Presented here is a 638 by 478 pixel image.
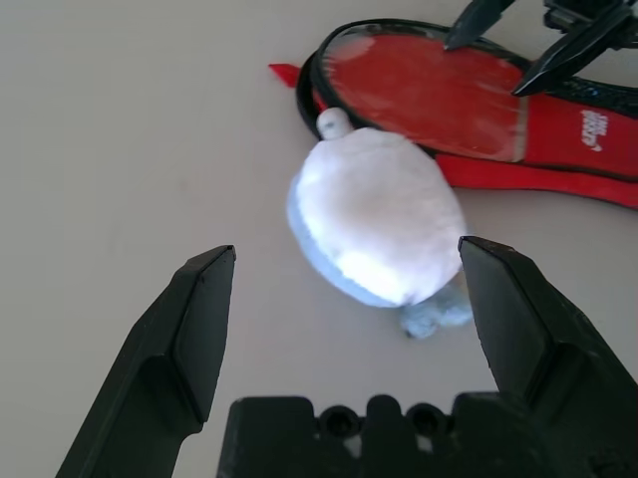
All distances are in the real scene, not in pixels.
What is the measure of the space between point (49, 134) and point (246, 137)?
127 millimetres

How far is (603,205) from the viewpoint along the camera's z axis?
0.275 metres

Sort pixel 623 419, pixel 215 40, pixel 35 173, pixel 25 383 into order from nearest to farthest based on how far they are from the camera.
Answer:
pixel 623 419, pixel 25 383, pixel 35 173, pixel 215 40

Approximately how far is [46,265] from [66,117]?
0.389 ft

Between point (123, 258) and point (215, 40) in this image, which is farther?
point (215, 40)

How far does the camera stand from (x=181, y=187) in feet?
0.790

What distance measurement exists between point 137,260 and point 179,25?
241 millimetres

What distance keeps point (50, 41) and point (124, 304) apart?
0.817 ft

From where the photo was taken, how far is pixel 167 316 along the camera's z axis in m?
0.084

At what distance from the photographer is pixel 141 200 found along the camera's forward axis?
232 mm

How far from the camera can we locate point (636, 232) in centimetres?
26.5

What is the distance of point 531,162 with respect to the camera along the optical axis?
246 millimetres

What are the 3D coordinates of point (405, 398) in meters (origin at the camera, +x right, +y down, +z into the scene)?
(0.040, 0.074, 0.185)

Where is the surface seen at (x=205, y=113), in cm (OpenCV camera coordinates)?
(-8.2, -9.2, 28.1)

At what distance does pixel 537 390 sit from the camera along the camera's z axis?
0.079m

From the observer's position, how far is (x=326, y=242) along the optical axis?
0.173 metres

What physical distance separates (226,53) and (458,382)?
30.1cm

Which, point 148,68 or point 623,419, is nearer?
point 623,419

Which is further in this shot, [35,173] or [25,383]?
[35,173]

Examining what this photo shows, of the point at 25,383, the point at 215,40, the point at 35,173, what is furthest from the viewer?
the point at 215,40

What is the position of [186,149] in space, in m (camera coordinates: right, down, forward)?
(-0.088, -0.061, 0.259)

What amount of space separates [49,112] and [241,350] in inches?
8.49

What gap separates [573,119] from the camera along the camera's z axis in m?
0.269
